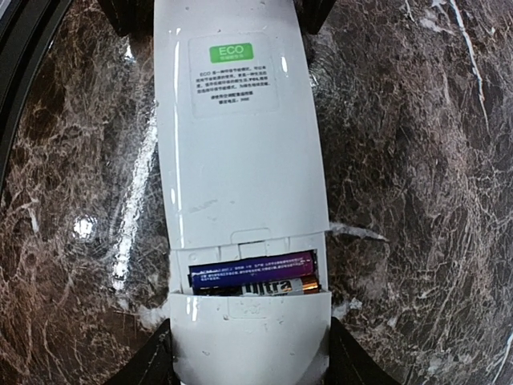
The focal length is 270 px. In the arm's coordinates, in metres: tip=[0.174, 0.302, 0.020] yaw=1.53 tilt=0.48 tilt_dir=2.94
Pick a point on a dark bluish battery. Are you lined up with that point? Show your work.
Dark bluish battery: at (237, 273)
Spot straight below the gripper: (250, 332)
Offset right in the image ≈ -0.004 m
Offset up in the image ≈ 0.026 m
Image right, in the arm's axes = (cos(yaw), sin(yaw)) = (cos(1.53), sin(1.53)) = (0.041, 0.999)
Image up, in the arm's axes = (-sin(yaw), cos(yaw)) = (-0.999, 0.041)
Move = offset right · image right + offset up · image up = -0.004 · (0.041, 0.999) + 0.026 · (-0.999, 0.041) = (-0.026, -0.003) m
New position = tip + move = (0.174, 0.302) + (-0.026, -0.003) = (0.148, 0.299) m
Distance to move = √((-0.026)² + (-0.003)²) = 0.026 m
Lined up (within 0.02 m)? 0.026 ≥ 0.02, so no
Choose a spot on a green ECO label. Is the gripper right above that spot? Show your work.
Green ECO label: at (232, 52)
Spot straight below the gripper: (250, 332)
Offset right in the image ≈ -0.006 m
Offset up in the image ≈ 0.101 m
Image right, in the arm's axes = (cos(yaw), sin(yaw)) = (cos(1.53), sin(1.53)) = (0.041, 0.999)
Image up, in the arm's axes = (-sin(yaw), cos(yaw)) = (-0.999, 0.041)
Move = offset right · image right + offset up · image up = -0.006 · (0.041, 0.999) + 0.101 · (-0.999, 0.041) = (-0.101, -0.002) m
New position = tip + move = (0.174, 0.302) + (-0.101, -0.002) = (0.073, 0.300) m
Distance to move = √((-0.101)² + (-0.002)²) = 0.101 m
Lined up (within 0.02 m)? 0.101 ≥ 0.02, so no
